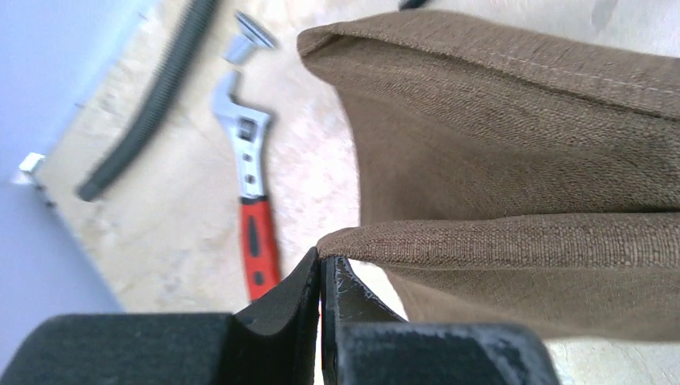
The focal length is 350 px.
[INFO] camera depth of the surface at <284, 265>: 336 mm.
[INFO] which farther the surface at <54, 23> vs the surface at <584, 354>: The surface at <54, 23>.
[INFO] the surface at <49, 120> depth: 430 mm.
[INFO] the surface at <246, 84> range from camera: 338 mm.
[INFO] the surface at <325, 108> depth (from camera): 315 mm.
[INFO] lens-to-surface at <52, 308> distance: 395 mm.
